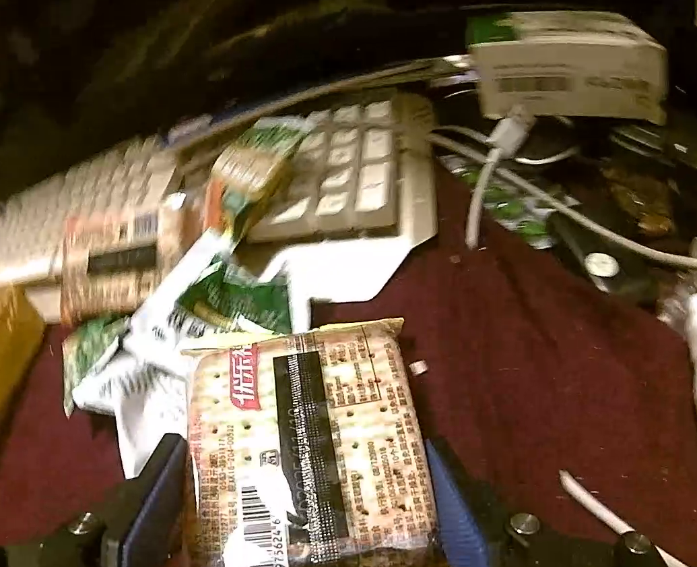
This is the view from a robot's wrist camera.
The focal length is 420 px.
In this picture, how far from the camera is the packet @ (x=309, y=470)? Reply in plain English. Depth: 0.099 metres.
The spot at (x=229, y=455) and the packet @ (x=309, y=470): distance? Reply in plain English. My estimate is 0.022 metres.
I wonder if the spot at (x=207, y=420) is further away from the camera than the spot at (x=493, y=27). No.
